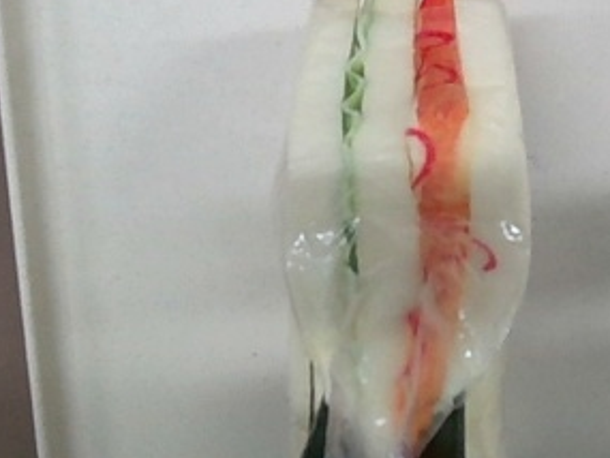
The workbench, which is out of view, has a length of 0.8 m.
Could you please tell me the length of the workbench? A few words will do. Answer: 0.8 m
How far does the camera sit from the sandwich near (409, 193)? Tell me briefly. Answer: It's roughly 0.157 meters from the lens.
What's the distance between the spot at (187, 176) and the sandwich near (409, 193)? Tell me briefly. Answer: roughly 0.132 meters
When you look at this photo, can you tell me which of the two, the spot at (369, 260) or the spot at (249, 52), is positioned farther away from the camera that took it? Tell me briefly. Answer: The spot at (249, 52) lies farther out.
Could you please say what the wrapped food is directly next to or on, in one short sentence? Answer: The wrapped food is over a plain white surface.
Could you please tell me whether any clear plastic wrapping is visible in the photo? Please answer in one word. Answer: Yes
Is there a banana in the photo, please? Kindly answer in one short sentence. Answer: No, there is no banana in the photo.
